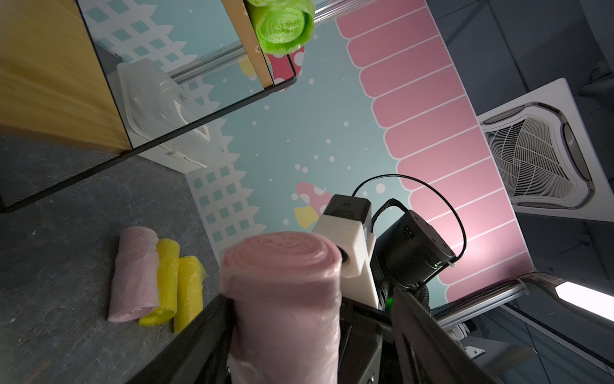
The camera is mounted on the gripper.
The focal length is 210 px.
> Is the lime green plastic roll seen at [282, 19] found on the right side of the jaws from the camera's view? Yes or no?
no
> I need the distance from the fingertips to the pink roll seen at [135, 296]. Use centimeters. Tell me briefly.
I'd put it at 34.4 cm.
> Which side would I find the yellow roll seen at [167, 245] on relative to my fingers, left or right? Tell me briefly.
Confirmed: left.
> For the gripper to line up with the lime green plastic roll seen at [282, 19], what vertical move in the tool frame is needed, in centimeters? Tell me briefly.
Shift 12.2 cm up to line up.
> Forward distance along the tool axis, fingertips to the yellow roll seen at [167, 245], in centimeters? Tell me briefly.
Roughly 25.1 cm.
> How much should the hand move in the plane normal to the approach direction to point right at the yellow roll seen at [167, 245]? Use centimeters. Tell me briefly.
Go 26.8 cm left and 18.8 cm down.
